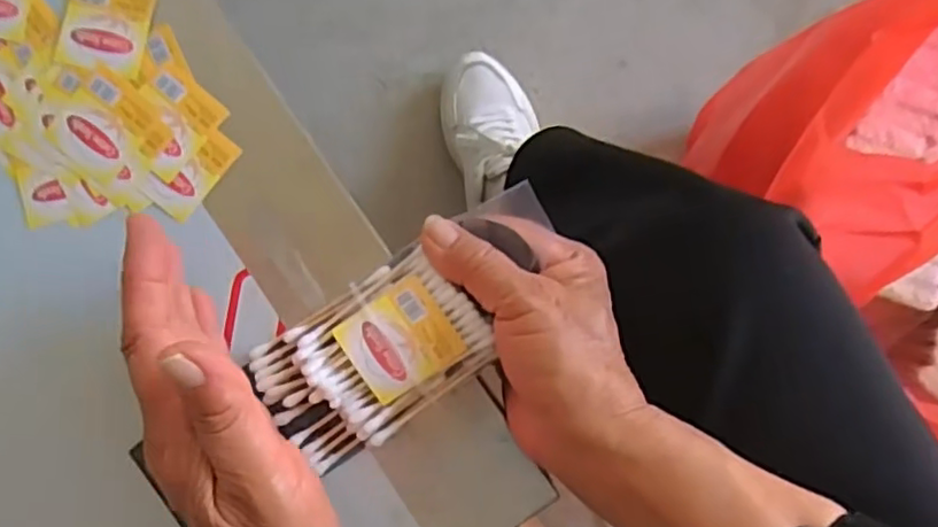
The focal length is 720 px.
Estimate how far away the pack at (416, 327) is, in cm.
30.6
